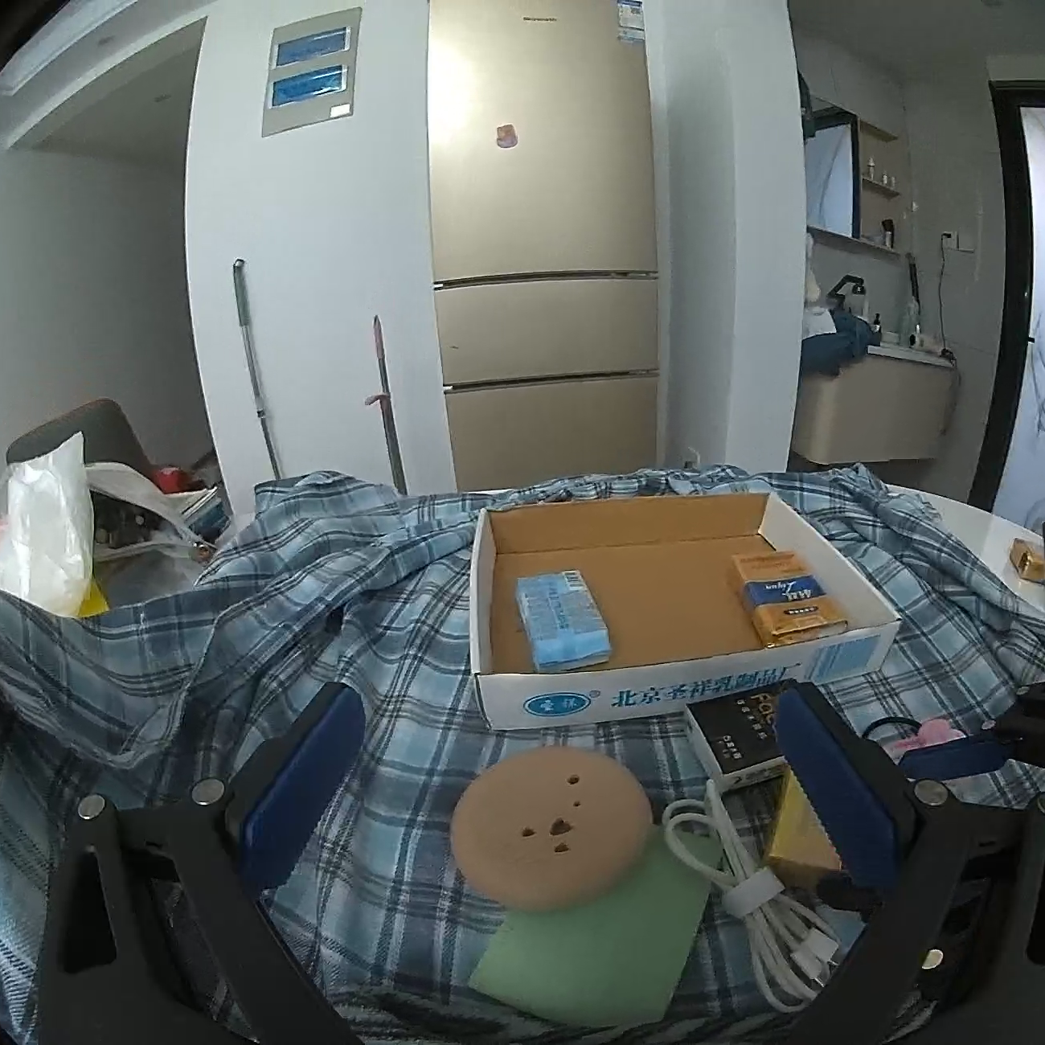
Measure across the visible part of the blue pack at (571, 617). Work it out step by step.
Actual size ≈ 4.4 cm
Opposite edges: (525, 629), (598, 611)
Apparent size = √((598 − 525)² + (629 − 611)²) = 75 px
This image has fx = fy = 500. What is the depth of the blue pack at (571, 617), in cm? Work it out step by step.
Depth = focal length × actual size ÷ apparent size = 500 × 4.4 ÷ 75 = 29.3 cm
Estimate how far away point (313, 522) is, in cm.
38.9
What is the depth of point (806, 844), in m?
0.149
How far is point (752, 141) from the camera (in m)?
0.944
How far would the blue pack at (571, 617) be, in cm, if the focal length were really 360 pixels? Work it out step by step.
Depth = focal length × actual size ÷ apparent size = 360 × 4.4 ÷ 75 = 21.1 cm
